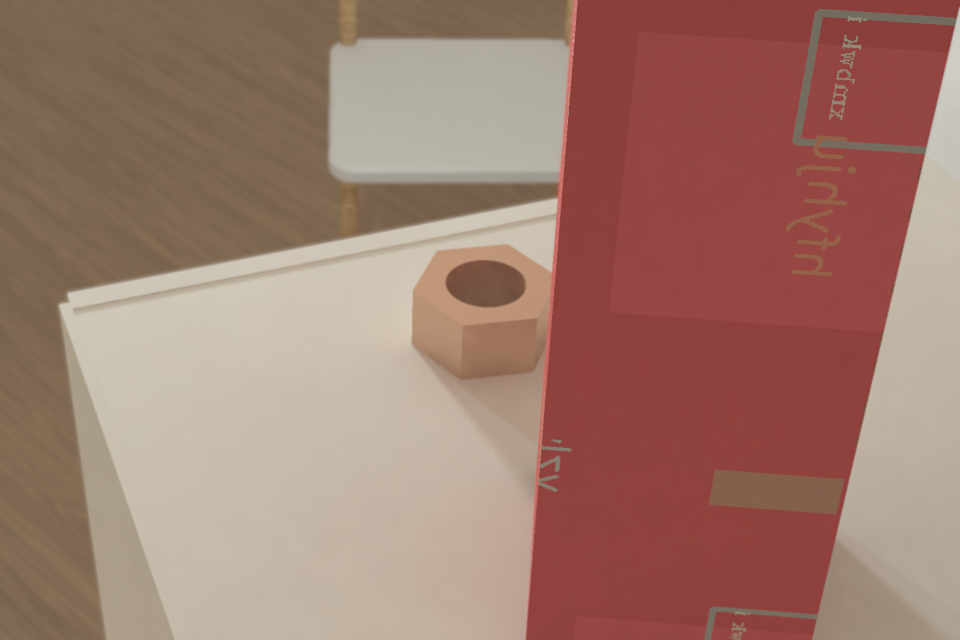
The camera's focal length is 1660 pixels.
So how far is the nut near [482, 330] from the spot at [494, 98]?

About 87.0 inches, straight-line.

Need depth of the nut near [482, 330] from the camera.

Somewhere near 18.9 inches.

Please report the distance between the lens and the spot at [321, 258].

Estimated at 21.1 inches.

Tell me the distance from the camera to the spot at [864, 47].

The camera is 11.9 inches from the spot at [864, 47].

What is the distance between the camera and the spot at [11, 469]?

102.2 inches from the camera.

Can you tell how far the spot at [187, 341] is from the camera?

Somewhere near 19.7 inches.

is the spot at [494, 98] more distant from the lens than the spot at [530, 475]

Yes.

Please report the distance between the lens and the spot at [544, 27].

152.2 inches or so.

